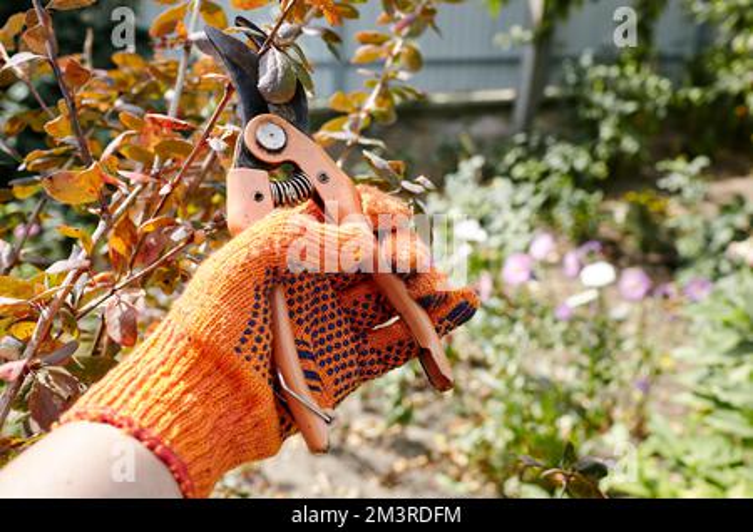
the pruning shears longest visible dimension = 19.5cm
the shear handle at (285, 345) maximum length = 12.4cm
grip width for the pruning shears = 5.7cm
